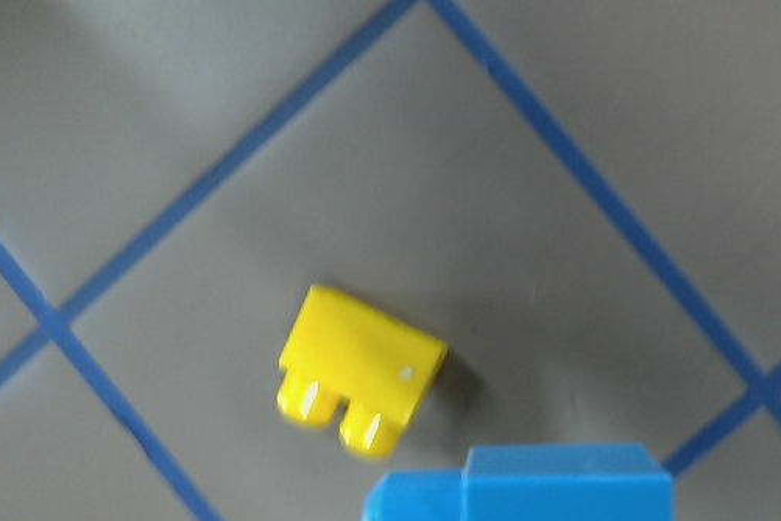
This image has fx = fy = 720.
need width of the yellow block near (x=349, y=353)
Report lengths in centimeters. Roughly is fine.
6 cm
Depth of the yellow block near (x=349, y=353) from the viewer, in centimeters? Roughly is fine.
32 cm
